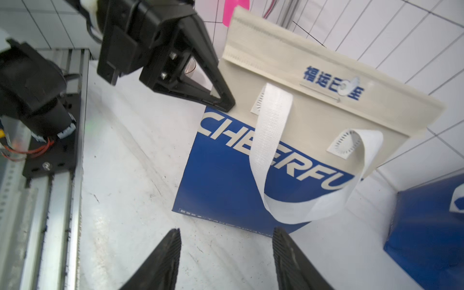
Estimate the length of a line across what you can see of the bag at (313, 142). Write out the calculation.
True size: about 19.7 cm
Opposite edges: (206, 109), (380, 163)
Apparent size = sqrt((380 - 206)^2 + (163 - 109)^2) = 182 px
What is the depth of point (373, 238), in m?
0.351
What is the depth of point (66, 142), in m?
0.325
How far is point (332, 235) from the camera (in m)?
0.334
